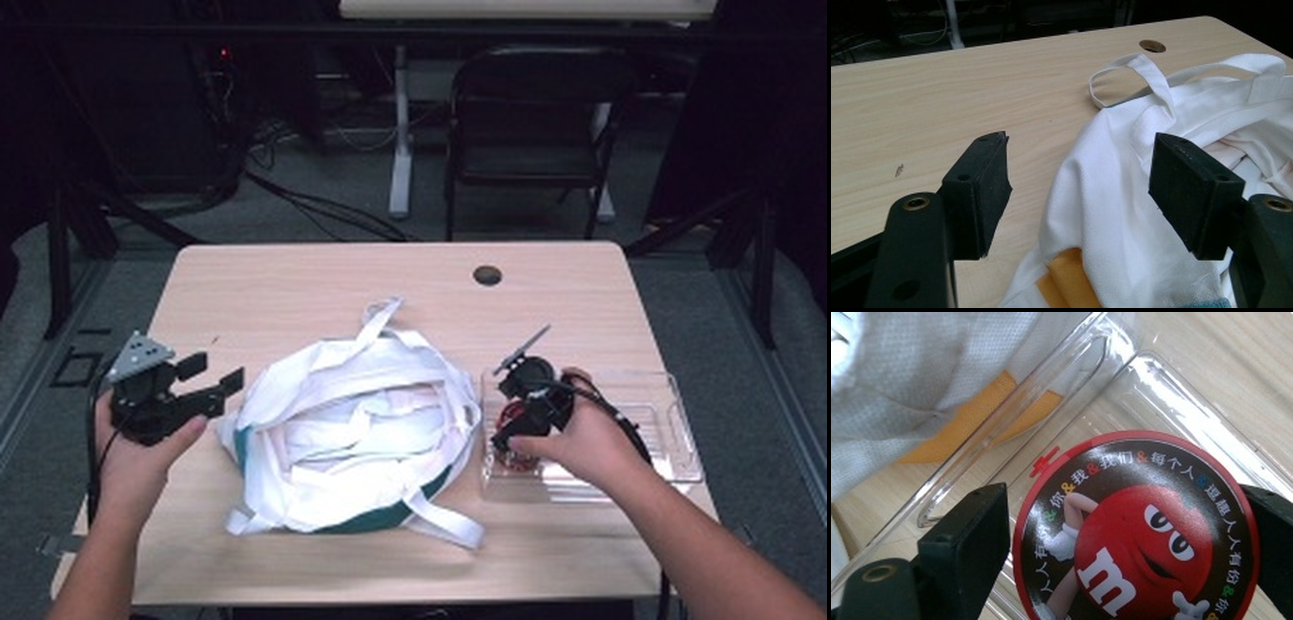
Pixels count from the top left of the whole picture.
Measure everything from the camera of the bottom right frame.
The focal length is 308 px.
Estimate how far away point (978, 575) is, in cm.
7.2
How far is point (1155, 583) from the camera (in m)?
0.068
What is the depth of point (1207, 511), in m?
0.068
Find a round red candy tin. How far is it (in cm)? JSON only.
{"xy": [1133, 551], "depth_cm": 6.8}
